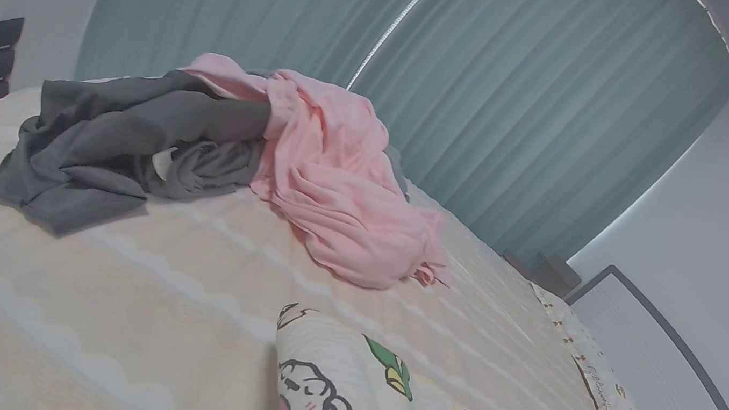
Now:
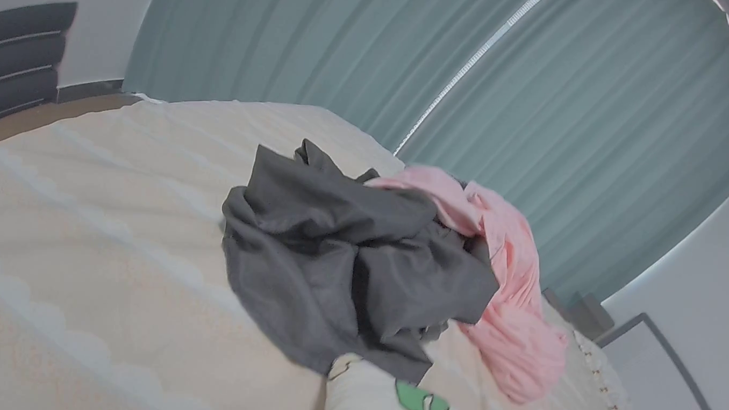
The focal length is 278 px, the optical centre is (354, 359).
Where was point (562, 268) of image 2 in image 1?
[519, 226]
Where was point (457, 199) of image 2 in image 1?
[231, 71]
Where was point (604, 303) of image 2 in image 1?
[569, 262]
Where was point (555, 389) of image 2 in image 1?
[465, 306]
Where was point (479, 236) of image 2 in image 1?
[263, 99]
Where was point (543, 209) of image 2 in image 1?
[489, 164]
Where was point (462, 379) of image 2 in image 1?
[220, 232]
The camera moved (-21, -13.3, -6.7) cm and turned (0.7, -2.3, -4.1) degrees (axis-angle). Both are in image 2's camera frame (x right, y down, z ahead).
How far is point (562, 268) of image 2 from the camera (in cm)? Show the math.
In image 1: (519, 226)
Lens distortion: too large to triangulate
Estimated depth ≈ 146.3 cm
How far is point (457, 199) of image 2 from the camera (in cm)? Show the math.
In image 1: (231, 71)
Lens distortion: too large to triangulate
Estimated depth ≈ 26.1 cm
